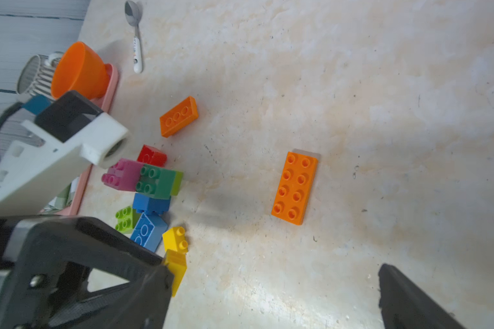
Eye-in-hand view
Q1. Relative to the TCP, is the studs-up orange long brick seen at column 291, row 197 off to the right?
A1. yes

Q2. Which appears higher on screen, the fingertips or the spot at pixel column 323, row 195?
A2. the spot at pixel column 323, row 195

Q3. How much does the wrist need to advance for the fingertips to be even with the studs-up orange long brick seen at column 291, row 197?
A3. 4.2 inches

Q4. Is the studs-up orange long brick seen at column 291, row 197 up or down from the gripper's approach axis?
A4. down

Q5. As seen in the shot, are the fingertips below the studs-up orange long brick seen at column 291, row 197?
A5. yes

